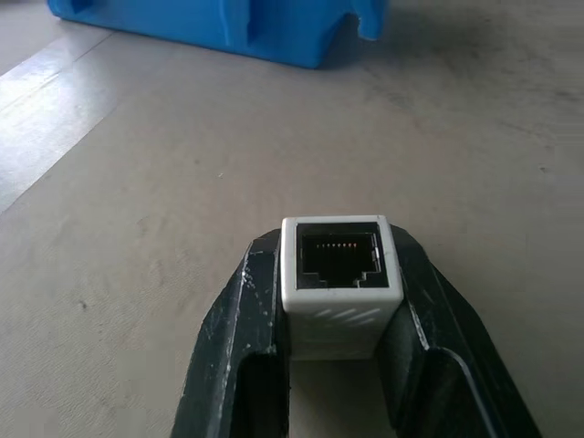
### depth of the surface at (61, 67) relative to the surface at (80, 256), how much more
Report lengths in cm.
approx. 6 centimetres

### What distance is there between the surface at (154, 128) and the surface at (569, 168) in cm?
approx. 16 centimetres

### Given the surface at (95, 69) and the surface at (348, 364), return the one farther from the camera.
the surface at (95, 69)

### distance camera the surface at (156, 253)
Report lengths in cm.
approx. 11 centimetres

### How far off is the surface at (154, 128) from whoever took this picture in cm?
approx. 14 centimetres

